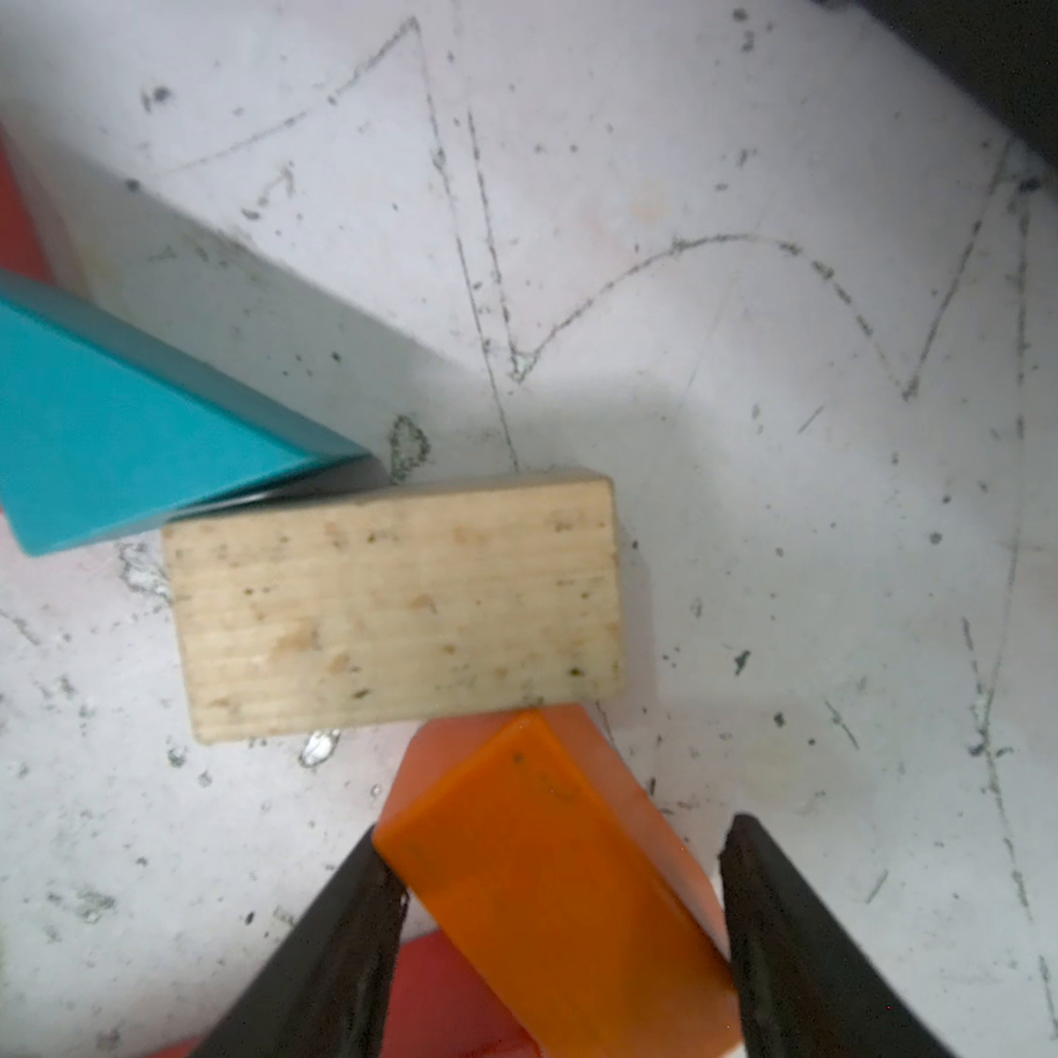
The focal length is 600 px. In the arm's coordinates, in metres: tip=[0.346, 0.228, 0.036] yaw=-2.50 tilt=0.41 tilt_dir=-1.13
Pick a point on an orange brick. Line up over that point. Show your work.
Orange brick: at (540, 924)
Spot straight below the gripper: (557, 859)
Gap right in the image ≈ -0.004 m
Gap up in the image ≈ -0.003 m
Image right, in the arm's axes = (cos(yaw), sin(yaw)) = (cos(-2.50), sin(-2.50)) = (-0.801, -0.598)
Image up, in the arm's axes = (-sin(yaw), cos(yaw)) = (0.598, -0.801)
Move = gap right × image right + gap up × image up = -0.004 × (-0.801, -0.598) + (-0.003) × (0.598, -0.801) = (0.001, 0.005) m
Target = tip + move = (0.346, 0.228) + (0.001, 0.005) = (0.347, 0.233) m
Length of the move = √(0.001² + 0.005²) = 0.005 m
Lined up already (within 0.02 m)? 0.005 < 0.02, so yes
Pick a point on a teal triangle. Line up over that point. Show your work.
Teal triangle: at (100, 413)
Spot straight below the gripper: (557, 859)
Gap right in the image ≈ -0.059 m
Gap up in the image ≈ 0.064 m
Image right, in the arm's axes = (cos(yaw), sin(yaw)) = (cos(-2.50), sin(-2.50)) = (-0.801, -0.598)
Image up, in the arm's axes = (-sin(yaw), cos(yaw)) = (0.598, -0.801)
Move = gap right × image right + gap up × image up = -0.059 × (-0.801, -0.598) + 0.064 × (0.598, -0.801) = (0.086, -0.016) m
Target = tip + move = (0.346, 0.228) + (0.086, -0.016) = (0.432, 0.212) m
Length of the move = √(0.086² + (-0.016)²) = 0.087 m
Lined up already (within 0.02 m)? 0.087 ≥ 0.02, so no
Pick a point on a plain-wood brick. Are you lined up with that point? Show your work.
Plain-wood brick: at (397, 609)
Spot straight below the gripper: (557, 859)
Gap right in the image ≈ -0.023 m
Gap up in the image ≈ 0.040 m
Image right, in the arm's axes = (cos(yaw), sin(yaw)) = (cos(-2.50), sin(-2.50)) = (-0.801, -0.598)
Image up, in the arm's axes = (-sin(yaw), cos(yaw)) = (0.598, -0.801)
Move = gap right × image right + gap up × image up = -0.023 × (-0.801, -0.598) + 0.040 × (0.598, -0.801) = (0.042, -0.018) m
Target = tip + move = (0.346, 0.228) + (0.042, -0.018) = (0.388, 0.210) m
Length of the move = √(0.042² + (-0.018)²) = 0.046 m
Lined up (within 0.02 m)? 0.046 ≥ 0.02, so no
